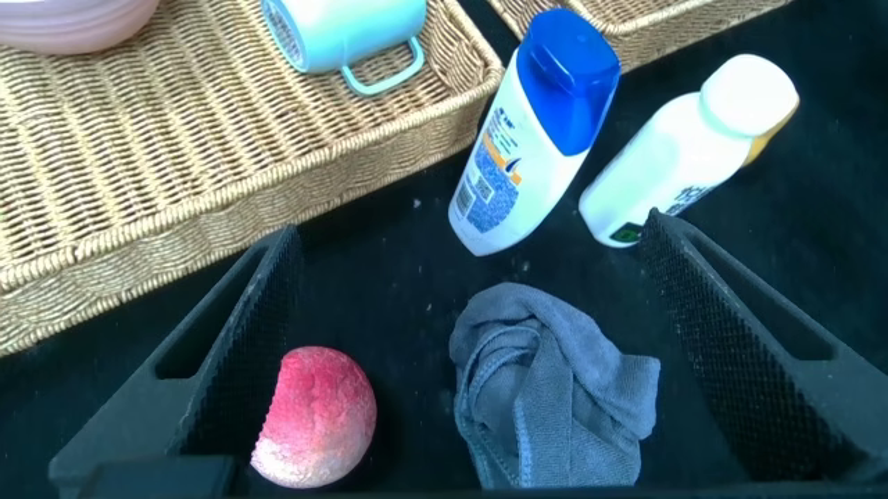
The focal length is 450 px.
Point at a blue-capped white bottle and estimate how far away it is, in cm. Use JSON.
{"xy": [552, 99], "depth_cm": 19.0}
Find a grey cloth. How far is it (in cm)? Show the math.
Location: (557, 395)
Opposite edges: (459, 387), (657, 383)
Span in pixels = √((657 - 459)² + (387 - 383)²) = 198 px
Actual span ≈ 10.8 cm
Distance = focal length · actual span / span in pixels = 450 · 10.8 / 198 = 24.5 cm
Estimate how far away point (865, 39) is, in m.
0.52
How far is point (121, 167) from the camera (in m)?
0.29
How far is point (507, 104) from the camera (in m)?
0.21
